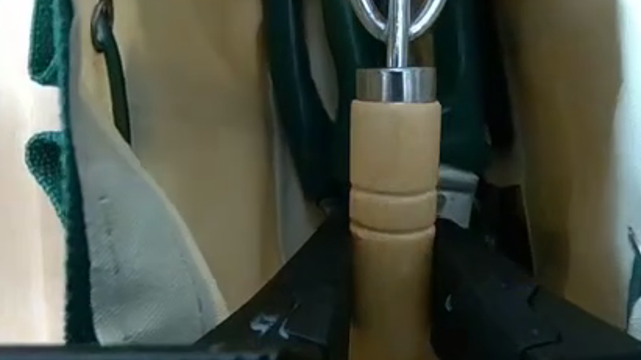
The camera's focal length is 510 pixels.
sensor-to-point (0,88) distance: 9 inches
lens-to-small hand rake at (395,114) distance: 4 inches
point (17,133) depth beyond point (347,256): 5 inches
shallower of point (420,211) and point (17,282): point (420,211)
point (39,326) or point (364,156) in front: point (364,156)
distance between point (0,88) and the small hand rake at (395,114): 8 inches
